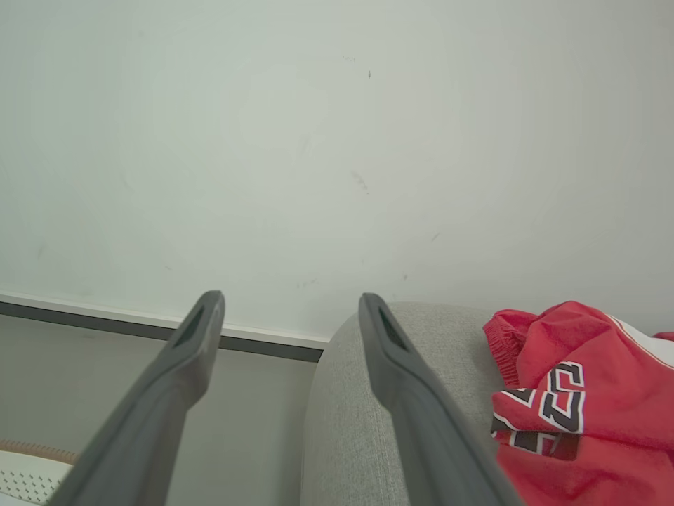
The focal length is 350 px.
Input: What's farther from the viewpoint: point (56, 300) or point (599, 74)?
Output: point (56, 300)
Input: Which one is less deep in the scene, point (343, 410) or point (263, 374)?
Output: point (343, 410)
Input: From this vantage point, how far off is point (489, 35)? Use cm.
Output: 53.4
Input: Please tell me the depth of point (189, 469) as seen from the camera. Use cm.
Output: 51.3
